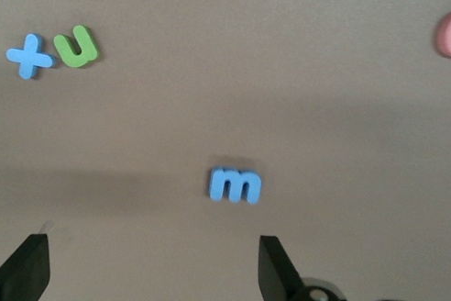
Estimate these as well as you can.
Would a small leftward shift of the gripper, as seen by the wrist camera, take it away from or toward the blue cross-shaped letter?
a. away from
b. toward
b. toward
Pushing the blue cross-shaped letter from its right side in the image, would it travel toward the edge or the middle of the photo?
a. the middle
b. the edge
b. the edge
